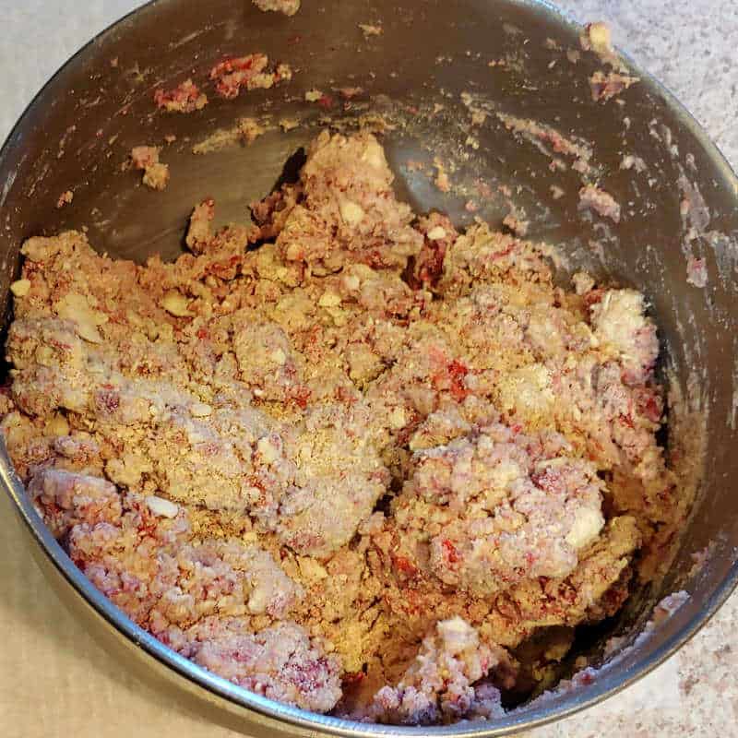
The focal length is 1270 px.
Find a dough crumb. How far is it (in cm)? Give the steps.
Pixel: (181, 98)
Opposite edges: (154, 100), (207, 97)
Apparent size = √((207 − 154)² + (100 − 97)²) = 53 px
Real size ≈ 1.6 cm
Depth = focal length × real size / apparent size = 1270 × 1.6 / 53 = 38.3 cm
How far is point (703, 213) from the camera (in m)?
0.37
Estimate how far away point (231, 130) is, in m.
0.40
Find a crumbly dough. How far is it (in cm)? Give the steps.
Pixel: (150, 166)
Opposite edges: (136, 146), (164, 188)
Apparent size = √((164 − 136)² + (188 − 146)²) = 50 px
Real size ≈ 1.5 cm
Depth = focal length × real size / apparent size = 1270 × 1.5 / 50 = 38.1 cm
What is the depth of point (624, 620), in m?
0.35
